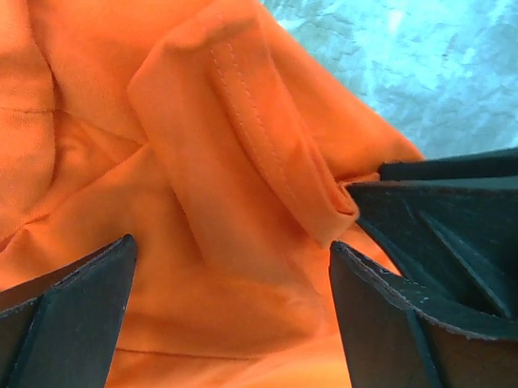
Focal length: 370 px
Question: Distance of the orange fabric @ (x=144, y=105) from the gripper fingertips? Reply in plain English.
Answer: 6.3 centimeters.

